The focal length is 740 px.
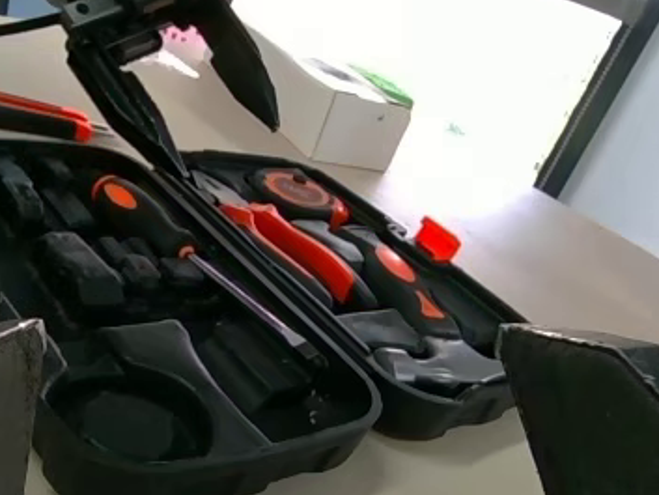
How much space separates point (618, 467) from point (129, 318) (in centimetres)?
25.5

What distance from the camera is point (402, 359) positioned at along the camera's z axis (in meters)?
0.338

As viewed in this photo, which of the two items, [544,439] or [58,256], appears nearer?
[544,439]

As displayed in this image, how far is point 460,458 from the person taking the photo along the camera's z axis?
311 millimetres

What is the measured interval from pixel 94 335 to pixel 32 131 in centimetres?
23.3

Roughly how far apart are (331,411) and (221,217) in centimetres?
13.0

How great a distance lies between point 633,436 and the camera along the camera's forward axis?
76 mm

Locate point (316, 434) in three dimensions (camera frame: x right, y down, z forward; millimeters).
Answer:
(-5, 65, 258)

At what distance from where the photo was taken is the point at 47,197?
35.6 cm

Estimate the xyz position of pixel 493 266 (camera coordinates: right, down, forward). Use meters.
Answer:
(0.115, 0.014, 0.552)

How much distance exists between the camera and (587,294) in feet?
1.860

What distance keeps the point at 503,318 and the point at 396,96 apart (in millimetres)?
320

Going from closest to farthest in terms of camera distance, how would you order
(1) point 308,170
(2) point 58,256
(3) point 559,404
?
1. (3) point 559,404
2. (2) point 58,256
3. (1) point 308,170

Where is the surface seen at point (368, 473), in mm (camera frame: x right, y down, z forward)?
(15, 86, 280)

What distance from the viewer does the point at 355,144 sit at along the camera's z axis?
0.653m

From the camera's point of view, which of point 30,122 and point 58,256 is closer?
point 58,256

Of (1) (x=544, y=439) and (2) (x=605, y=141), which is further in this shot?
(2) (x=605, y=141)

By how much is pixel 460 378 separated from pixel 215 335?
0.376 feet

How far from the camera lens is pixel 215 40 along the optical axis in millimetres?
373

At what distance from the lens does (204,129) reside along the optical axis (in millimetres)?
597

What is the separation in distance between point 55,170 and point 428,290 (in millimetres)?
211

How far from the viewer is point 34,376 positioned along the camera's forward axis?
95mm

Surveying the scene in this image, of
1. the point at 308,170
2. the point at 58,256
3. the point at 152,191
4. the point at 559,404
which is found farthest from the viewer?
the point at 308,170
